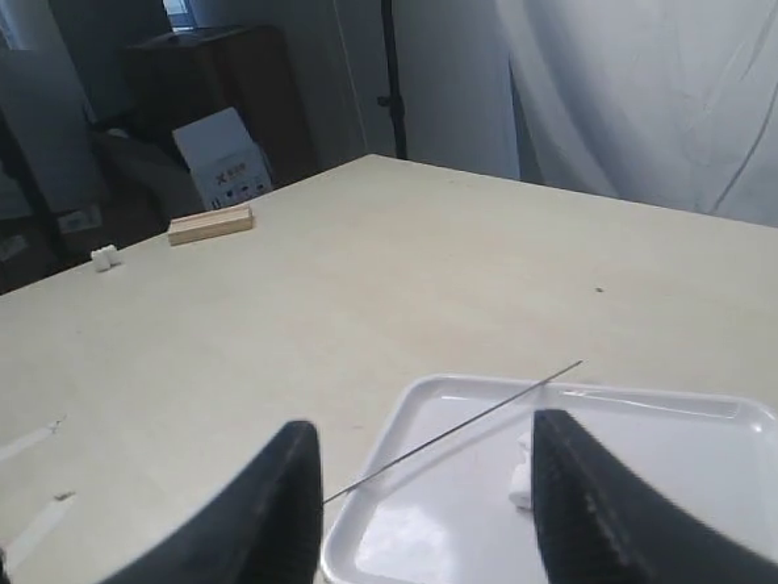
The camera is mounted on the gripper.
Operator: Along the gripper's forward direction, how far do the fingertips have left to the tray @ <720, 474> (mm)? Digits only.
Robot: 226
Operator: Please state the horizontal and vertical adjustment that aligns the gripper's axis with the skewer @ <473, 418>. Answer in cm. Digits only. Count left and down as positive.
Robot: (-4.2, 18.1)
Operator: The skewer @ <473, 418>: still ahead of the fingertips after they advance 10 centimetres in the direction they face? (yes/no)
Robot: yes
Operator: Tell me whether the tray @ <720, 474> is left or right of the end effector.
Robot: right
